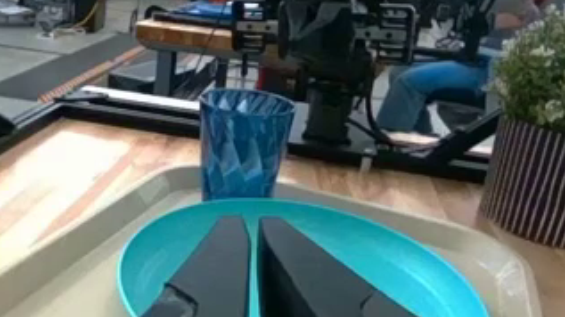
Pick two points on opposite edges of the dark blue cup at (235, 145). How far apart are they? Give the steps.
Physical span: about 7.7 cm
Endpoints: (202, 145), (286, 145)
Apparent span = 286 - 202 = 84 px
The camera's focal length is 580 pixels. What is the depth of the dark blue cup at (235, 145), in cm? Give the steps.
Depth = focal length * physical span / apparent span = 580 * 7.7 / 84 = 53.2 cm
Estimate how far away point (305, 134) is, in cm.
74.5
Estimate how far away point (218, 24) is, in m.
1.745
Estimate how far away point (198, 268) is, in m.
0.080
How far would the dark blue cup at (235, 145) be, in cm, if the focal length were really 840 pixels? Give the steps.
Depth = focal length * physical span / apparent span = 840 * 7.7 / 84 = 77.0 cm
